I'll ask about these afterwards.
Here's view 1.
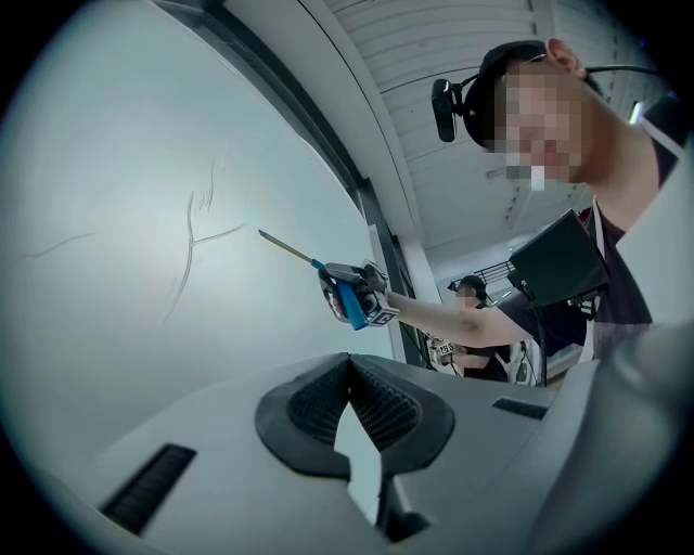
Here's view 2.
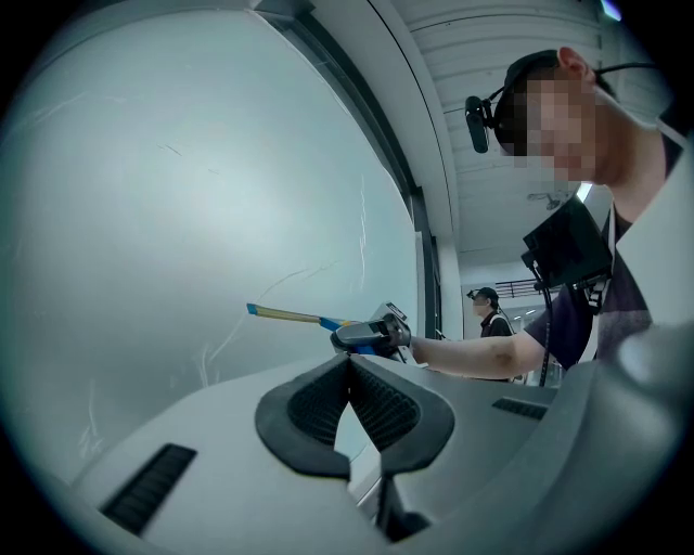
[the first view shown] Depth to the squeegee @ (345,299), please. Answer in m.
0.303 m
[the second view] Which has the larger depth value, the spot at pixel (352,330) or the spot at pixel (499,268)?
the spot at pixel (499,268)
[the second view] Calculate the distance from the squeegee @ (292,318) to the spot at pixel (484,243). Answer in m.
3.075 m
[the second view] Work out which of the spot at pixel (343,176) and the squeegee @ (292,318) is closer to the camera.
the squeegee @ (292,318)
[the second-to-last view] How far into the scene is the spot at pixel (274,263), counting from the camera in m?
0.299 m
